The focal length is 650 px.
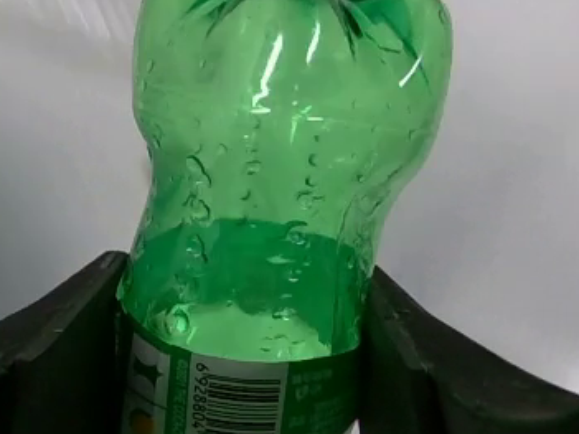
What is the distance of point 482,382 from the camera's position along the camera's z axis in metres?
0.080

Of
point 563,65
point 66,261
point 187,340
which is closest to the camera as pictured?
point 187,340

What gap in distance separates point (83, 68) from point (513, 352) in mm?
303

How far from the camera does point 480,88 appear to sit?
393 millimetres

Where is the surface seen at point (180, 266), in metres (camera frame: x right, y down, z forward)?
(-0.019, 0.009, 0.112)

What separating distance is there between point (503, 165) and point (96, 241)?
0.798 ft

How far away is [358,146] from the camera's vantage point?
112 mm

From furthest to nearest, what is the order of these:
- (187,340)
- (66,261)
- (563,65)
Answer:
(563,65) > (66,261) > (187,340)

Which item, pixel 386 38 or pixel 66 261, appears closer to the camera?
pixel 386 38

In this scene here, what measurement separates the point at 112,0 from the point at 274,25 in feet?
1.070

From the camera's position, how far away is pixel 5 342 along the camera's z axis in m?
0.091

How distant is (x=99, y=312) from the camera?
118 mm

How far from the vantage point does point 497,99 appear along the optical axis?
392 millimetres

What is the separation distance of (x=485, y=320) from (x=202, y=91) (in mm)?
303

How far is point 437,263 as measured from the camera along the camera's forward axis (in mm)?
377

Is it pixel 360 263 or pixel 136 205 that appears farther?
pixel 136 205

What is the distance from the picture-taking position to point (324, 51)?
10.6cm

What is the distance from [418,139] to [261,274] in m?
0.039

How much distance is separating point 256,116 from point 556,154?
0.327 metres

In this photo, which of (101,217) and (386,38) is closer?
(386,38)

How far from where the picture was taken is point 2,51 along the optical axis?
38.9 centimetres

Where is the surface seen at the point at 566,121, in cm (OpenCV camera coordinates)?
(16.6, -5.7, 39.1)

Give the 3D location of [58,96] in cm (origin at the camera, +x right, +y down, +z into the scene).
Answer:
(-14.0, -7.3, 38.6)
